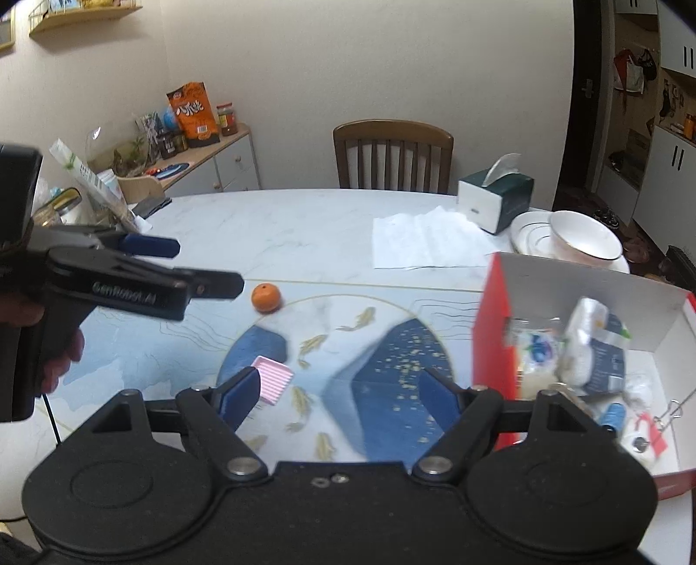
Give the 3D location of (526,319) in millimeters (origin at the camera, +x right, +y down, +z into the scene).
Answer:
(199, 24, 308)

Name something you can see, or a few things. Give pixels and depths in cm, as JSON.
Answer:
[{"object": "pink ribbed square", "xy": [274, 379], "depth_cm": 31.8}]

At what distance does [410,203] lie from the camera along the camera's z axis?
58.7 cm

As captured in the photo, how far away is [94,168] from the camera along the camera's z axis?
71.3 cm

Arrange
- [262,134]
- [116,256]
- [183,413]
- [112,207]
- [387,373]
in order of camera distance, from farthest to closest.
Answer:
[262,134], [112,207], [387,373], [116,256], [183,413]

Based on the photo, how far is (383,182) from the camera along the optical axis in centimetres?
125.4

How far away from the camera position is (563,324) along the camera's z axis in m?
0.30

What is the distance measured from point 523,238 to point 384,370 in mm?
286

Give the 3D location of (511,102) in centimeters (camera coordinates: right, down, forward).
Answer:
(63.7, -72.6, 92.4)

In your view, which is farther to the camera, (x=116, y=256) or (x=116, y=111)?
(x=116, y=111)

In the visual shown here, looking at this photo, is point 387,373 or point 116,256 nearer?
point 116,256

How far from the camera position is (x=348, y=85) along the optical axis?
1.02 m

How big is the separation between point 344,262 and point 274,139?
1.00 metres

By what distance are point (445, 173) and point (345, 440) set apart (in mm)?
1050

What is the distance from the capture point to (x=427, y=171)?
1.11m

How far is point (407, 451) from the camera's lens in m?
0.25

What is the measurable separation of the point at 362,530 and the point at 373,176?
130.8 centimetres

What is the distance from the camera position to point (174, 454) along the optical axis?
54mm
